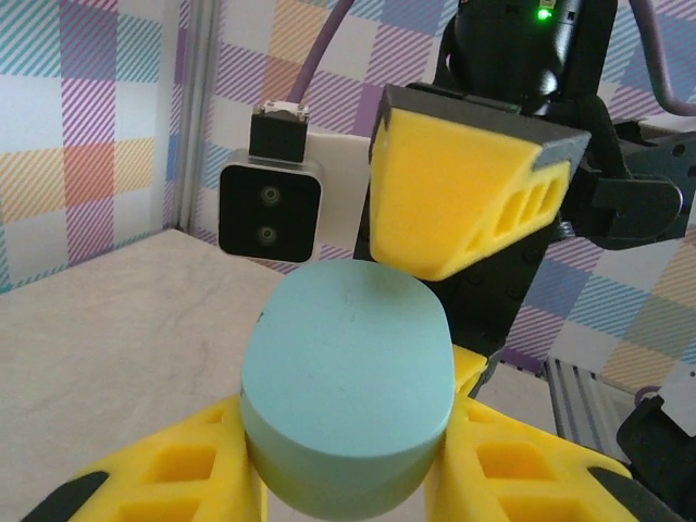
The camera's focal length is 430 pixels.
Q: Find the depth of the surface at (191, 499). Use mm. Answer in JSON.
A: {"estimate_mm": 55}
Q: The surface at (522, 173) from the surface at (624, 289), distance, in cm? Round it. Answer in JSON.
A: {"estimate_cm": 71}
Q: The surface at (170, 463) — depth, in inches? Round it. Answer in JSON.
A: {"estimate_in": 3}
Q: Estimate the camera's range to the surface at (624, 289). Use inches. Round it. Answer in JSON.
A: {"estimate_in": 26}
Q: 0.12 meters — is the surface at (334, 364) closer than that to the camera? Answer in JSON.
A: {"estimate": true}
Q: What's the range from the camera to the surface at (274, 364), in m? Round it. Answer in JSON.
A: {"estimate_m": 0.07}
